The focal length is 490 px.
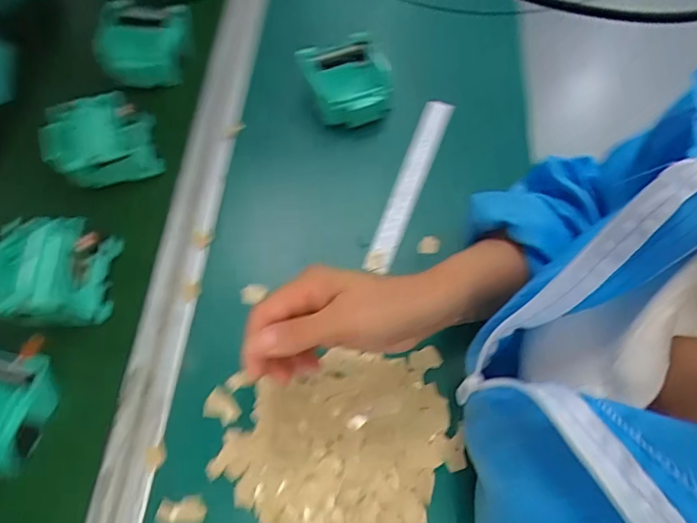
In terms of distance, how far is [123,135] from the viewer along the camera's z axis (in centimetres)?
45.6

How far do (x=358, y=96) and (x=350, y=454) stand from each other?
1.051 feet

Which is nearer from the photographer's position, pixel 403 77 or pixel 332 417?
pixel 332 417

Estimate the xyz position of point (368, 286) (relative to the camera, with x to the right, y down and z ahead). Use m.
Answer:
(0.013, 0.016, 0.308)

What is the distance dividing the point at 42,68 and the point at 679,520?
68.5 centimetres

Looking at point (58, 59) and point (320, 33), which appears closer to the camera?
point (320, 33)

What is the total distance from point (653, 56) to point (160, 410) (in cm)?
59.6

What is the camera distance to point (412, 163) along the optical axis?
0.482 metres

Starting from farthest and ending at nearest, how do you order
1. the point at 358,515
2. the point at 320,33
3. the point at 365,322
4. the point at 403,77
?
the point at 403,77 > the point at 320,33 > the point at 358,515 > the point at 365,322

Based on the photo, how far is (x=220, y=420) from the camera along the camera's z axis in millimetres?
368

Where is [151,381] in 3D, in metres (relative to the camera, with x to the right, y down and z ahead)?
(-0.149, 0.091, 0.373)

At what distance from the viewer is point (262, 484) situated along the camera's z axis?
1.140 ft

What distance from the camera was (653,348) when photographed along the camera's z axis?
0.223 meters

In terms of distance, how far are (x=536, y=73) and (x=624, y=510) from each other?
464 mm

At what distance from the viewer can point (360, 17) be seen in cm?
46.2

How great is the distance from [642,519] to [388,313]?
0.165 m

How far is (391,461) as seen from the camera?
357mm

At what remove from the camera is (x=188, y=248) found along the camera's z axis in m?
0.424

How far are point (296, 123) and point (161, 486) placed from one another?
1.205ft

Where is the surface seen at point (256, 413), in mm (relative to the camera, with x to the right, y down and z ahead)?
(-69, 114, 369)

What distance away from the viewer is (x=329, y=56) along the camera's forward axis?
489 millimetres

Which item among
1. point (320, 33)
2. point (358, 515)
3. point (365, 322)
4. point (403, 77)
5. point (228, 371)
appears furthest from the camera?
point (403, 77)

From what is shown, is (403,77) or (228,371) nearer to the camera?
(228,371)
